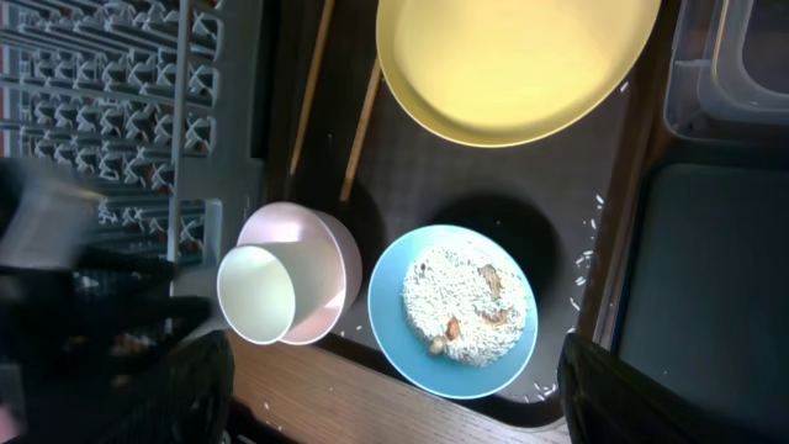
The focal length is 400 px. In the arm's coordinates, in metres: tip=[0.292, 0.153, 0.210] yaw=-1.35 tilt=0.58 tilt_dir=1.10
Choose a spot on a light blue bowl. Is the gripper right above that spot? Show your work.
Light blue bowl: pixel (459, 381)
Going straight down, the gripper lands at: (526, 249)
Offset right in the picture: about -0.039 m
Offset up in the picture: about -0.095 m
Picture right, in the arm's axes = (cos(yaw), sin(yaw)) = (cos(-1.35), sin(-1.35)) = (0.219, -0.976)
Picture up, in the arm's axes = (-sin(yaw), cos(yaw)) = (0.976, 0.219)
Move = offset right * picture right + offset up * picture up = -0.039 * (0.219, -0.976) + (-0.095) * (0.976, 0.219) = (-0.101, 0.017) m
New position = tip + move = (0.292, 0.153) + (-0.101, 0.017) = (0.191, 0.170) m
Length of the move = sqrt((-0.101)^2 + 0.017^2) = 0.102 m
Lined up (within 0.02 m)? 0.102 >= 0.02, so no
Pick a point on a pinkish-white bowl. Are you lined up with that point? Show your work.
Pinkish-white bowl: pixel (284, 222)
Going straight down, the gripper lands at: (526, 249)
Offset right in the picture: about -0.189 m
Offset up in the picture: about 0.014 m
Picture right, in the arm's axes = (cos(yaw), sin(yaw)) = (cos(-1.35), sin(-1.35)) = (0.219, -0.976)
Picture up, in the arm's axes = (-sin(yaw), cos(yaw)) = (0.976, 0.219)
Move = offset right * picture right + offset up * picture up = -0.189 * (0.219, -0.976) + 0.014 * (0.976, 0.219) = (-0.028, 0.188) m
New position = tip + move = (0.292, 0.153) + (-0.028, 0.188) = (0.264, 0.341) m
Length of the move = sqrt((-0.028)^2 + 0.188^2) = 0.190 m
Lined up (within 0.02 m)? 0.190 >= 0.02, so no
